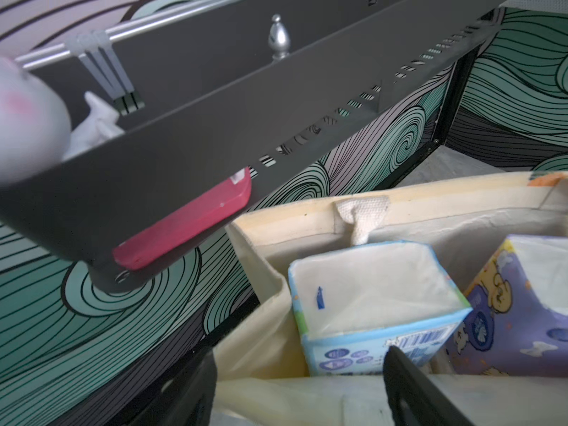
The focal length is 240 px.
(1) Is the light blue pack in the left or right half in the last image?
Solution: right
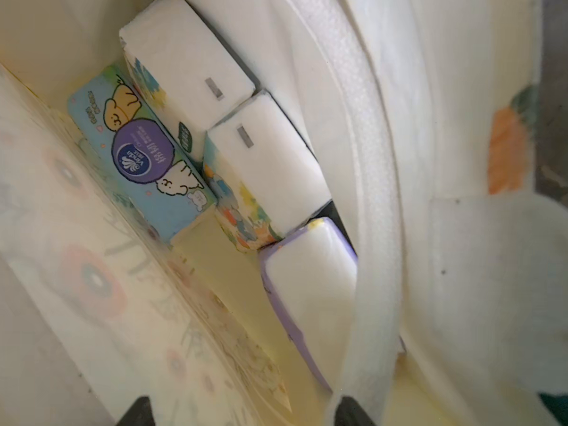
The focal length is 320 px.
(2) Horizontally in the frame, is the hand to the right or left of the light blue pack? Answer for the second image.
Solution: right
